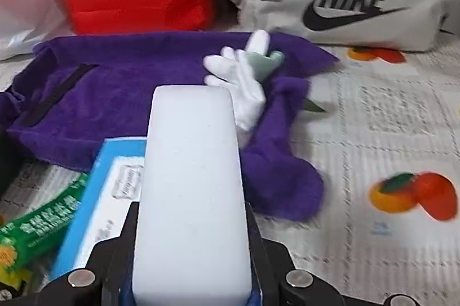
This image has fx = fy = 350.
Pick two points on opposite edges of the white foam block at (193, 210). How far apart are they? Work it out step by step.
Real size ≈ 2.8 cm
Opposite edges: (139, 210), (244, 210)
Size in pixels = 244 - 139 = 105 px
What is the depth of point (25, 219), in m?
0.26
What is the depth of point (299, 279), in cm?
7.4
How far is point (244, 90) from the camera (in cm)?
30.3
